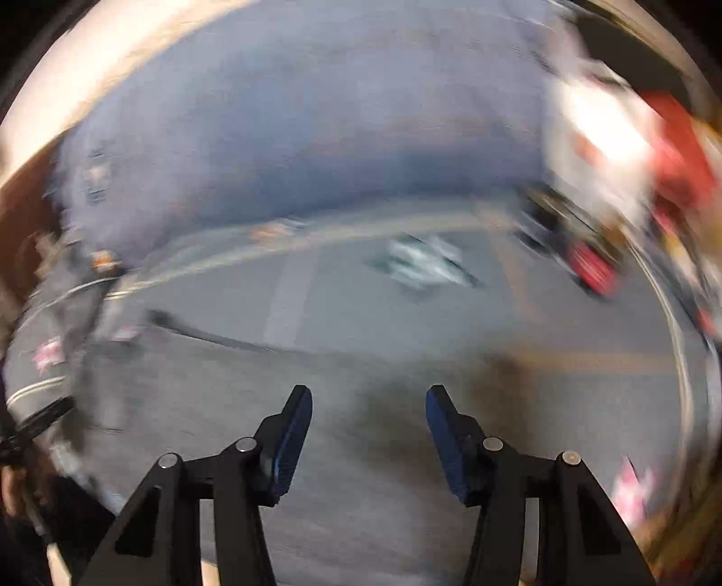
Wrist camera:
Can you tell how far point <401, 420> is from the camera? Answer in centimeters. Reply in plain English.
The range from the camera to point <401, 420> is 21.2 centimeters.
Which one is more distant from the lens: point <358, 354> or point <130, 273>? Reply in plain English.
Of point <358, 354> and point <130, 273>, the more remote from the camera is point <130, 273>.
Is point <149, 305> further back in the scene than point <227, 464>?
Yes.
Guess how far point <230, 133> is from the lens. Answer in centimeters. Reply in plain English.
The camera sees point <230, 133> at a depth of 36.7 centimeters.
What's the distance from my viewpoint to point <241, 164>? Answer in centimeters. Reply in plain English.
Measured from the camera, point <241, 164> is 40.7 centimeters away.
